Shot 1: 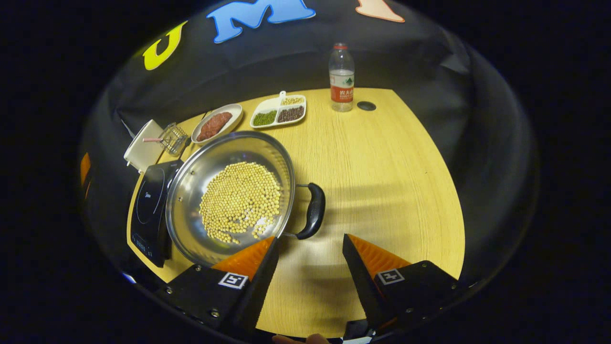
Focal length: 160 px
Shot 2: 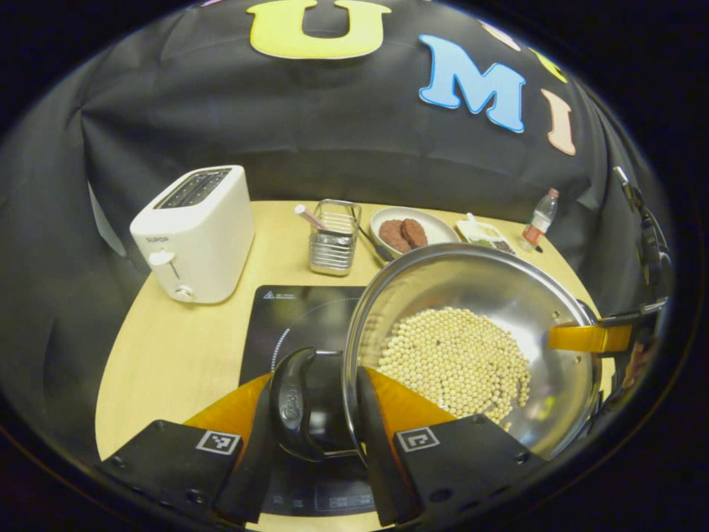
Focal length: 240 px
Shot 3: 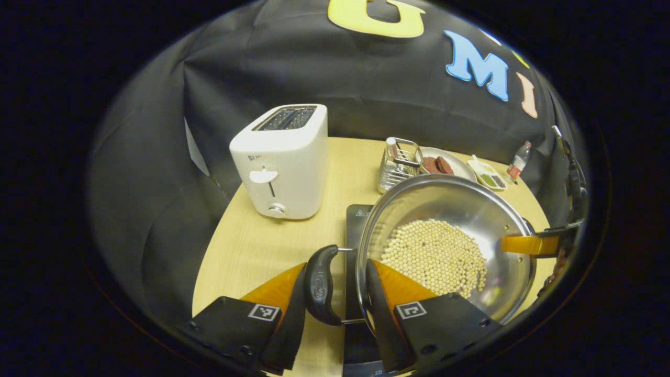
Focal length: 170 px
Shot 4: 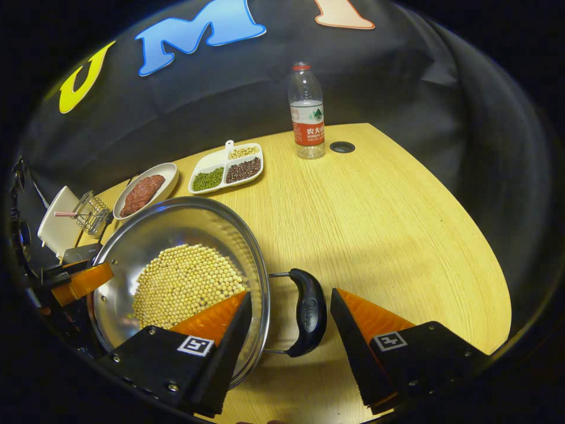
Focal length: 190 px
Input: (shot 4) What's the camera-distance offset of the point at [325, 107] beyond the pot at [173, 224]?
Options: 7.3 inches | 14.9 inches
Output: 7.3 inches
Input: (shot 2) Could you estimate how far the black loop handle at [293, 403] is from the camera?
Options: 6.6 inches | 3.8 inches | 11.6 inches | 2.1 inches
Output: 3.8 inches
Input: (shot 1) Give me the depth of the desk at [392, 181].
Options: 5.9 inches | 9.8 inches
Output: 9.8 inches
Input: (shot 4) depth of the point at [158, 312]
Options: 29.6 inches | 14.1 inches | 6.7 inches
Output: 6.7 inches
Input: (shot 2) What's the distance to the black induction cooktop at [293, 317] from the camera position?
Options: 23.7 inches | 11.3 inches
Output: 11.3 inches
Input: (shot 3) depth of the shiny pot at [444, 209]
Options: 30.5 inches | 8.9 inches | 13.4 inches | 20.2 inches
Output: 8.9 inches
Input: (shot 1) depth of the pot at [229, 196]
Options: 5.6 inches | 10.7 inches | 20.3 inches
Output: 10.7 inches
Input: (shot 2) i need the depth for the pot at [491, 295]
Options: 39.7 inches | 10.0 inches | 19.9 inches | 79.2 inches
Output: 10.0 inches
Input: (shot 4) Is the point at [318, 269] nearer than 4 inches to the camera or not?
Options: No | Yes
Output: No
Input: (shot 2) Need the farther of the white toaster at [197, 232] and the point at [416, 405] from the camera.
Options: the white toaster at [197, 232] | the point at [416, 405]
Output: the white toaster at [197, 232]
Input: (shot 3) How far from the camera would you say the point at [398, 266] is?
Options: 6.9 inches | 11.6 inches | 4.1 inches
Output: 6.9 inches
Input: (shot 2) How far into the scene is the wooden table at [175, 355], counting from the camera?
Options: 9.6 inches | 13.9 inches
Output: 9.6 inches
